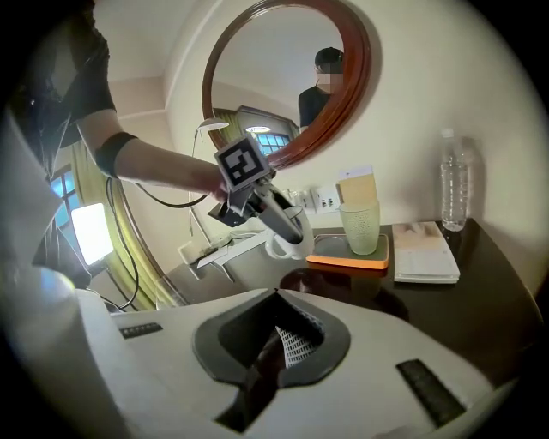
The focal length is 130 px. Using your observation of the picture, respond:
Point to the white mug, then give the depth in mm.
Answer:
(303, 247), 233 mm

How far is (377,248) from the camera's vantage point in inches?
8.88

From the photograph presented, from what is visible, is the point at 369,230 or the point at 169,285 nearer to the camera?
the point at 369,230

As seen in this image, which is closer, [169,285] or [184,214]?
[169,285]

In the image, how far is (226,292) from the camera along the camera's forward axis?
0.29m

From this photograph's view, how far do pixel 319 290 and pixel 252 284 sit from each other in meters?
0.16

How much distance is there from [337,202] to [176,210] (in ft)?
4.44

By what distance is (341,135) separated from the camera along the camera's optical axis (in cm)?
29.6

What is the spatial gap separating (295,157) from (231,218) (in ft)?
0.96

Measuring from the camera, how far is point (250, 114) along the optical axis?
44.7cm

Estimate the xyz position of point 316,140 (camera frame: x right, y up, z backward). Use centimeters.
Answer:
(11.2, 23.2, -32.1)

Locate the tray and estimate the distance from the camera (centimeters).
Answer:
(346,256), 24.5 centimeters

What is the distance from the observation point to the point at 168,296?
34.1 centimetres

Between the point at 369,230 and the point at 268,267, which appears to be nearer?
the point at 369,230

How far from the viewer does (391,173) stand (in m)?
0.26

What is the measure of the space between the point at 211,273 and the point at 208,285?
0.224 feet

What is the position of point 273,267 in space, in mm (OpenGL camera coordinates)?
(-11, -123, -341)

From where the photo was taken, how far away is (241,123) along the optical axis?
0.49 meters

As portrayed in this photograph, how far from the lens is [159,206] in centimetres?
94.4

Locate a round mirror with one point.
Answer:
[292,78]
